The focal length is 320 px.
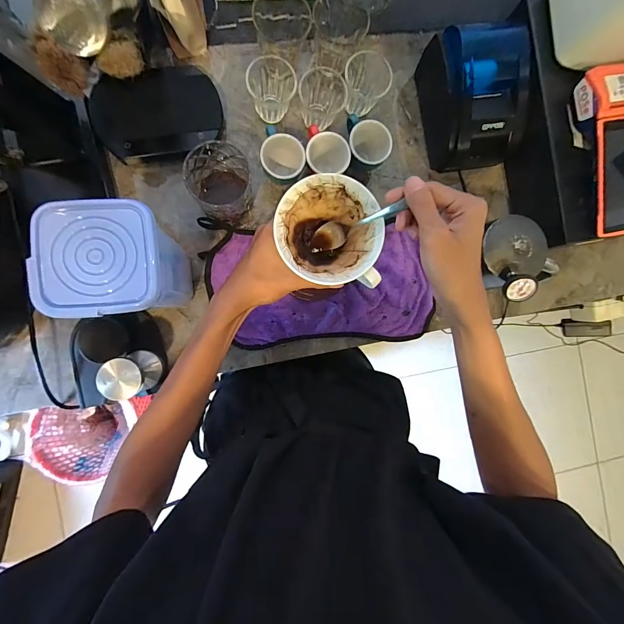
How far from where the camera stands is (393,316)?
1.751 feet

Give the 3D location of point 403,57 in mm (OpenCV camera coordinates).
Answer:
(151, -421, 537)

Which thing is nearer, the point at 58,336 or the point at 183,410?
the point at 183,410

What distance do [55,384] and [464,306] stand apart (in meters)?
0.55

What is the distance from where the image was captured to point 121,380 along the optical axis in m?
0.40

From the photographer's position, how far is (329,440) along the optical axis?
0.34m

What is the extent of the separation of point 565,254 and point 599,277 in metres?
0.08

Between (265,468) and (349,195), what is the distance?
0.28 metres

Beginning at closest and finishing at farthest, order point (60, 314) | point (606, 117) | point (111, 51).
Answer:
point (60, 314), point (111, 51), point (606, 117)

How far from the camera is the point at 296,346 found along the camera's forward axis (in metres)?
0.52

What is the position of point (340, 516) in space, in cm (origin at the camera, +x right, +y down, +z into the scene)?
(2.2, 15.7, 24.9)

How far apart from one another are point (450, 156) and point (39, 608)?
662mm

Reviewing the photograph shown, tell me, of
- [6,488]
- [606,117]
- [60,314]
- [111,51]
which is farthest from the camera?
[6,488]

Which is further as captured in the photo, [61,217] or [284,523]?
[61,217]

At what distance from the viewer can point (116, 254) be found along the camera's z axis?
30.4 centimetres

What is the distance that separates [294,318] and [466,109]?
393mm

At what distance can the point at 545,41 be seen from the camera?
0.46 meters

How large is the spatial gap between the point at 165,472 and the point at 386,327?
1.183 feet

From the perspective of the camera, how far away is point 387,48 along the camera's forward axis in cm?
54.2

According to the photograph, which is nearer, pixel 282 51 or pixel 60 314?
pixel 60 314

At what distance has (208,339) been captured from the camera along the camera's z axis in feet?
1.12

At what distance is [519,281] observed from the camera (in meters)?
0.40

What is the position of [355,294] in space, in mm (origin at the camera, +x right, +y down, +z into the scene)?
(69, -28, 520)
